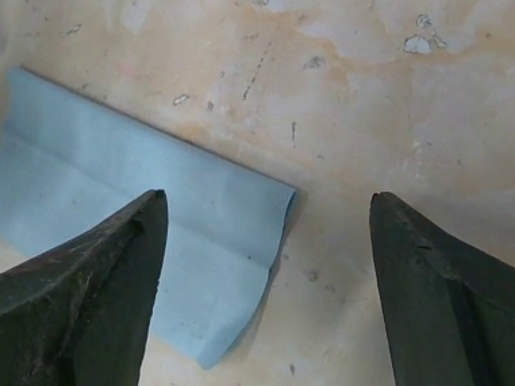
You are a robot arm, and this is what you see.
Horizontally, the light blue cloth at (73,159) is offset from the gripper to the left.
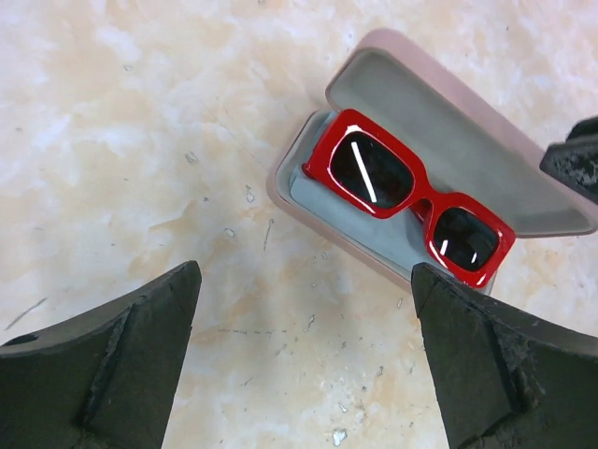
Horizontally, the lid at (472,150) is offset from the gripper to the right.
